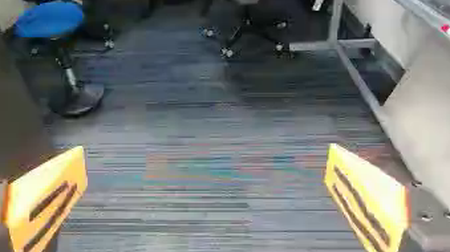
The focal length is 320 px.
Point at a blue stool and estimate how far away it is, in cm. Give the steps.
Position in the image: (48, 25)
Endpoints: (41, 4), (90, 110)
Apparent size = sqrt((90 - 41)^2 + (110 - 4)^2) = 117 px
True size ≈ 59.8 cm
Distance from the camera = focal length * true size / apparent size = 320 * 59.8 / 117 = 163.6 cm
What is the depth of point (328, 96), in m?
1.73
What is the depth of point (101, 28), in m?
2.68
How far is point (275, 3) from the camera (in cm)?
292.3
